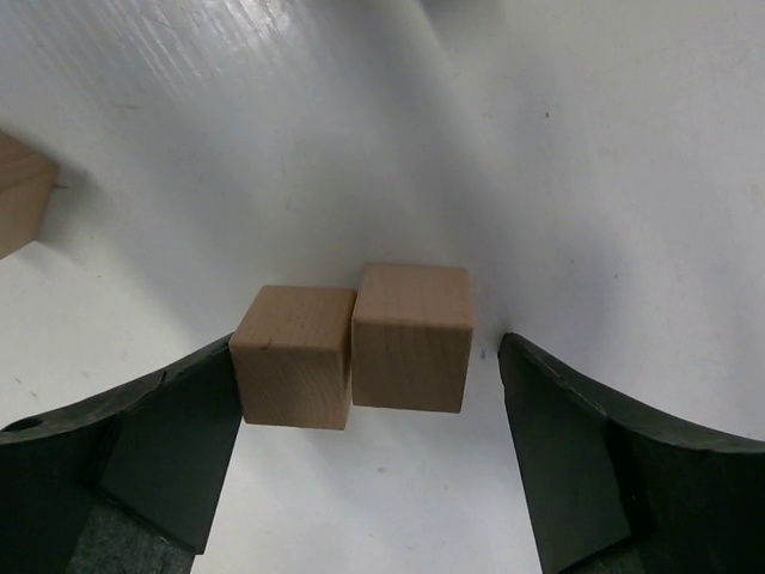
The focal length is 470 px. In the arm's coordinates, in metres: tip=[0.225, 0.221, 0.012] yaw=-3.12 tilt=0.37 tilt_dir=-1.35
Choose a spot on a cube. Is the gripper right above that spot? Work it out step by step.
Cube: pixel (28, 173)
Going straight down, the gripper lands at: (375, 343)
Error right in the picture ≈ -0.089 m
Error up in the picture ≈ 0.055 m
Picture right, in the arm's axes = (cos(yaw), sin(yaw)) = (cos(-3.12), sin(-3.12)) = (-1.000, -0.022)
Picture up, in the arm's axes = (-sin(yaw), cos(yaw)) = (0.022, -1.000)
Move = error right × picture right + error up × picture up = -0.089 × (-1.000, -0.022) + 0.055 × (0.022, -1.000) = (0.090, -0.053) m
New position = tip + move = (0.225, 0.221) + (0.090, -0.053) = (0.315, 0.168) m
Length of the move = √(0.090² + (-0.053)²) = 0.104 m
Lined up (within 0.02 m)? 0.104 ≥ 0.02, so no
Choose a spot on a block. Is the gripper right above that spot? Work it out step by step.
Block: pixel (412, 313)
Going straight down, the gripper lands at: (375, 343)
Error right in the picture ≈ 0.013 m
Error up in the picture ≈ 0.027 m
Picture right, in the arm's axes = (cos(yaw), sin(yaw)) = (cos(-3.12), sin(-3.12)) = (-1.000, -0.022)
Picture up, in the arm's axes = (-sin(yaw), cos(yaw)) = (0.022, -1.000)
Move = error right × picture right + error up × picture up = 0.013 × (-1.000, -0.022) + 0.027 × (0.022, -1.000) = (-0.012, -0.027) m
New position = tip + move = (0.225, 0.221) + (-0.012, -0.027) = (0.213, 0.194) m
Length of the move = √((-0.012)² + (-0.027)²) = 0.030 m
Lined up (within 0.02 m)? 0.030 ≥ 0.02, so no
